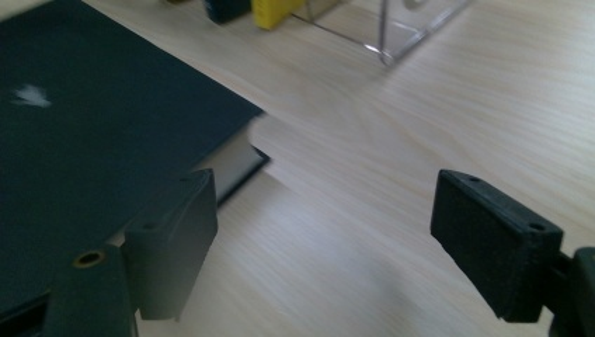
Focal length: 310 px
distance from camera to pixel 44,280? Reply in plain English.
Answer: 8.7 centimeters, roughly.
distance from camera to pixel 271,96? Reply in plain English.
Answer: 20.2 centimeters, roughly.
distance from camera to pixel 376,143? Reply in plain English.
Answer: 17.4 centimeters, roughly.
